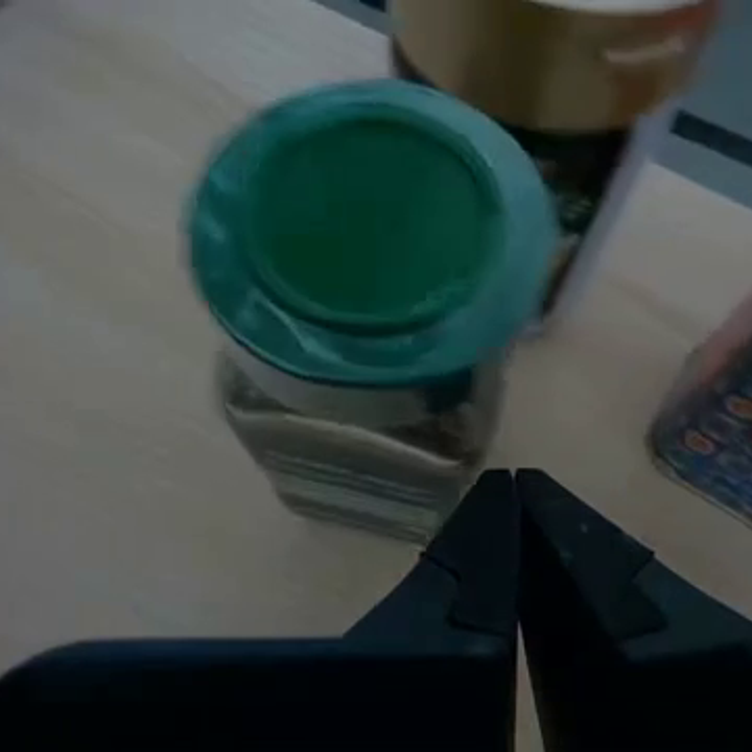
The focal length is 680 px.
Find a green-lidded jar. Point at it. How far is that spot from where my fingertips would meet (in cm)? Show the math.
Where the fingertips would meet: pixel (513, 495), depth: about 10.9 cm
Green-lidded jar: pixel (370, 222), depth: about 8.1 cm
Ahead = object depth - fingertip depth = 8.1 - 10.9 = -2.8 cm
Right of the fingertips: about -2.0 cm
Down from the fingertips: about -3.7 cm
Straight-line distance = sqrt(ahead^2 + right^2 + down^2) = sqrt((-2.8)^2 + (-2.0)^2 + (-3.7)^2) = 5.1 cm
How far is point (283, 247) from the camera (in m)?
0.079
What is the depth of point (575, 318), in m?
0.201
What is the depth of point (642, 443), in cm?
18.8
